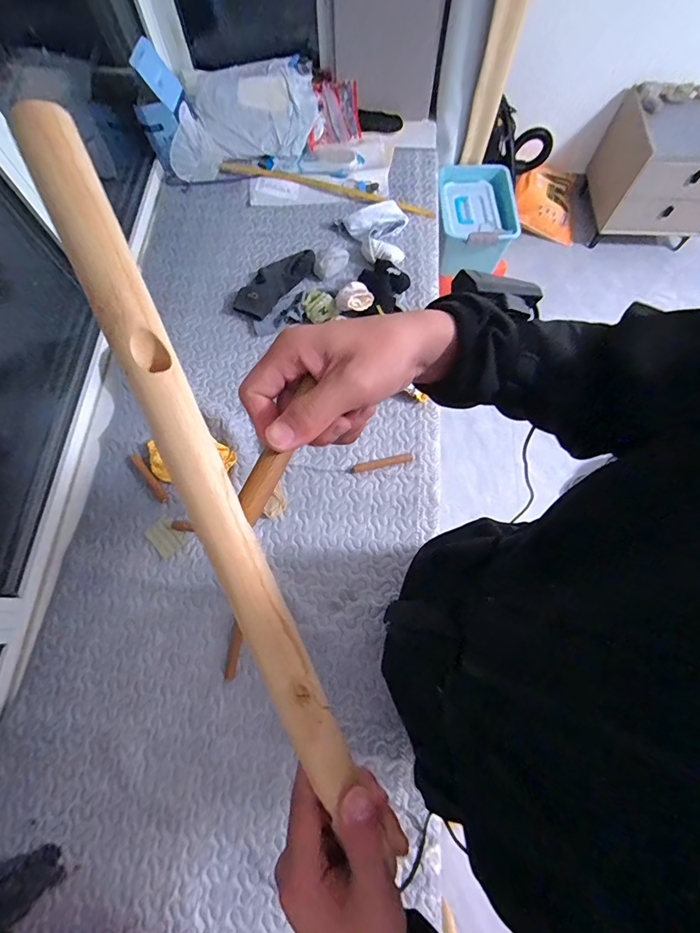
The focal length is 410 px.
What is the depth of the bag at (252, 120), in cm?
103.9
